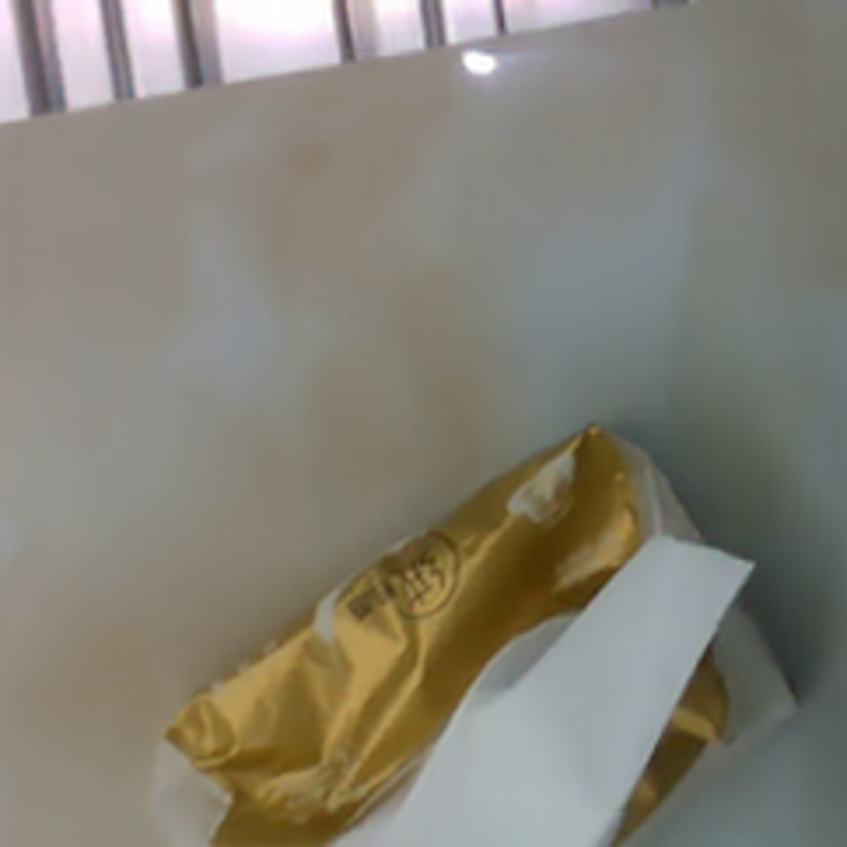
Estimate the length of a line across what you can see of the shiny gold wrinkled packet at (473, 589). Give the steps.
Physical span ≈ 13.4 cm
Opposite edges: (229, 801), (634, 451)
Apparent span = √((634 - 229)² + (801 - 451)²) = 535 px
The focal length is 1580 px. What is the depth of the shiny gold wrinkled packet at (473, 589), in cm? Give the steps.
Depth = focal length · physical span / apparent span = 1580 · 13.4 / 535 = 39.6 cm
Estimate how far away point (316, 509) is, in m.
0.410
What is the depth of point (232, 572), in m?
0.411
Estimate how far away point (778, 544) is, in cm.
41.3
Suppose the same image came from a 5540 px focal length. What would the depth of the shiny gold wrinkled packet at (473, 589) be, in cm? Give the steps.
Depth = focal length · physical span / apparent span = 5540 · 13.4 / 535 = 138.8 cm
